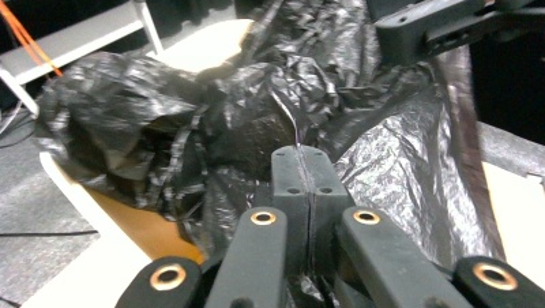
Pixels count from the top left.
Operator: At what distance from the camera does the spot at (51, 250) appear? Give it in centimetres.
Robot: Roughly 108.4 cm from the viewpoint.
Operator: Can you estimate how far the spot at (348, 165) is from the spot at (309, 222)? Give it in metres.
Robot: Best guess: 0.058 m.
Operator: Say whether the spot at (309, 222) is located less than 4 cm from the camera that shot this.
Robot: no
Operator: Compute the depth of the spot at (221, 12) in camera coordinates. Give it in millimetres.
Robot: The camera is 2312 mm from the spot at (221, 12).
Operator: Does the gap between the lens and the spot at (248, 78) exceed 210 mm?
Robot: no
